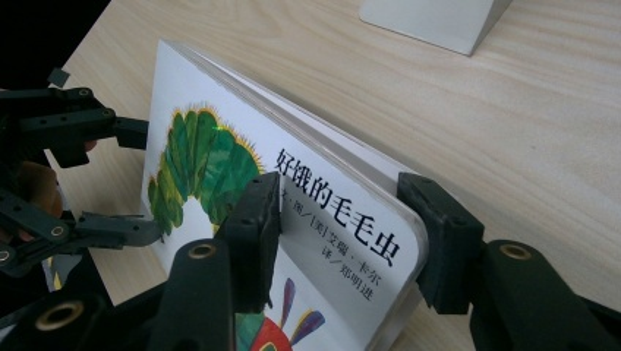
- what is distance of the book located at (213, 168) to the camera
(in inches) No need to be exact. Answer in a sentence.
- Seen from the camera, the book located at (213, 168) lies at a depth of 6 inches.
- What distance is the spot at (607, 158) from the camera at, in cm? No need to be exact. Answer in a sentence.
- Measured from the camera, the spot at (607, 158) is 13 centimetres away.
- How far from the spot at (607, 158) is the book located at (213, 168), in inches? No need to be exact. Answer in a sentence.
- A string stretched from the book located at (213, 168) to the spot at (607, 158) would measure 7 inches.
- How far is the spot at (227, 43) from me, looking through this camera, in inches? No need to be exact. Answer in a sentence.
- In this image, the depth of the spot at (227, 43) is roughly 11 inches.
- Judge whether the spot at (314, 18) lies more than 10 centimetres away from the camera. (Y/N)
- Y
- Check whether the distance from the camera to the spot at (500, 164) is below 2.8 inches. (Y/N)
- N
